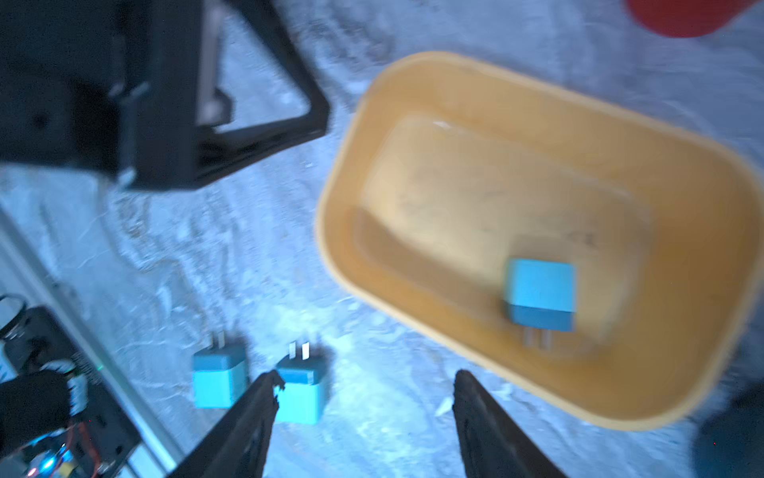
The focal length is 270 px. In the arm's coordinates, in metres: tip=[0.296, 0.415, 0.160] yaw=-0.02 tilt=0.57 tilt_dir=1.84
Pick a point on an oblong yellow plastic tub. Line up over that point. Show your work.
Oblong yellow plastic tub: at (486, 168)
Going straight down, the gripper lands at: (401, 312)
Error right in the picture ≈ 0.074 m
Error up in the picture ≈ 0.117 m
Picture right, in the arm's axes = (cos(yaw), sin(yaw)) = (cos(-0.02), sin(-0.02)) = (1.000, -0.020)
Picture up, in the arm's axes = (-sin(yaw), cos(yaw)) = (0.020, 1.000)
Move = error right * picture right + error up * picture up = 0.074 * (1.000, -0.020) + 0.117 * (0.020, 1.000) = (0.076, 0.116) m
Target = tip + move = (0.296, 0.415) + (0.076, 0.116) = (0.372, 0.531) m
Distance to move = sqrt(0.076^2 + 0.116^2) = 0.139 m
Lined up already (within 0.02 m)? 0.139 >= 0.02, so no
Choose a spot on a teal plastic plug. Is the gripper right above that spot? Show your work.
Teal plastic plug: at (221, 381)
Going straight down, the gripper lands at: (401, 312)
Error right in the picture ≈ -0.157 m
Error up in the picture ≈ -0.058 m
Picture right, in the arm's axes = (cos(yaw), sin(yaw)) = (cos(-0.02), sin(-0.02)) = (1.000, -0.020)
Picture up, in the arm's axes = (-sin(yaw), cos(yaw)) = (0.020, 1.000)
Move = error right * picture right + error up * picture up = -0.157 * (1.000, -0.020) + (-0.058) * (0.020, 1.000) = (-0.158, -0.055) m
Target = tip + move = (0.296, 0.415) + (-0.158, -0.055) = (0.138, 0.360) m
Distance to move = sqrt((-0.158)^2 + (-0.055)^2) = 0.167 m
Lined up (within 0.02 m)? 0.167 >= 0.02, so no
